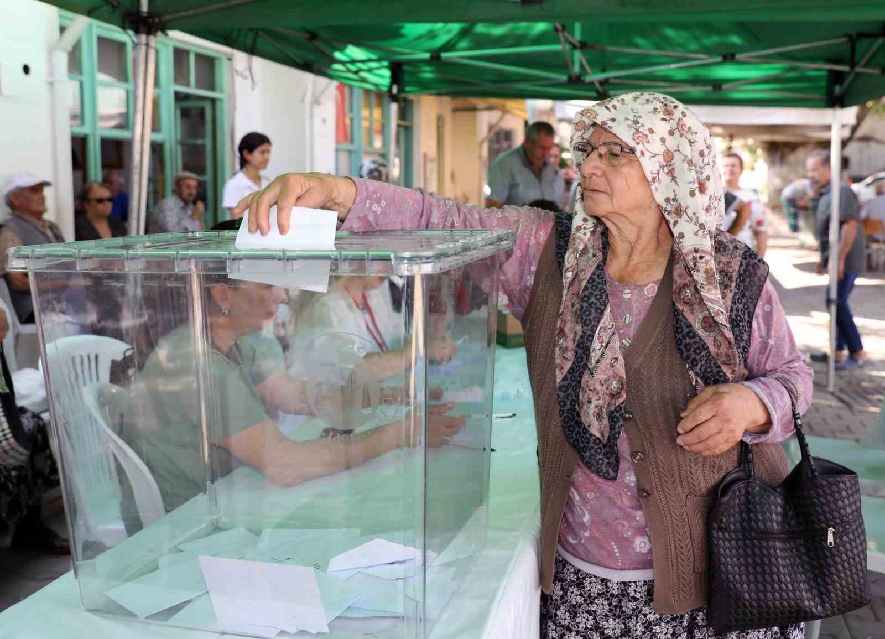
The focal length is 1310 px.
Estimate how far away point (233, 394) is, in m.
1.984
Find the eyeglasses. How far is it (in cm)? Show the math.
Location: (604, 153)
Edges: (572, 150), (635, 154)
Span in pixels = √((635 - 572)² + (154 - 150)²) = 63 px
Real span ≈ 11.1 cm
Distance from the camera = focal length × real span / span in pixels = 1310 × 11.1 / 63 = 230.8 cm
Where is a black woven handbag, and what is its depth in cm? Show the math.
Location: (787, 545)
Edges: (741, 628), (831, 462)
Span in pixels = √((831 - 741)² + (628 - 462)²) = 189 px
Real span ≈ 32.0 cm
Distance from the camera = focal length × real span / span in pixels = 1310 × 32.0 / 189 = 221.8 cm
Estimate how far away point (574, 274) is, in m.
2.295
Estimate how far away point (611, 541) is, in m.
2.296
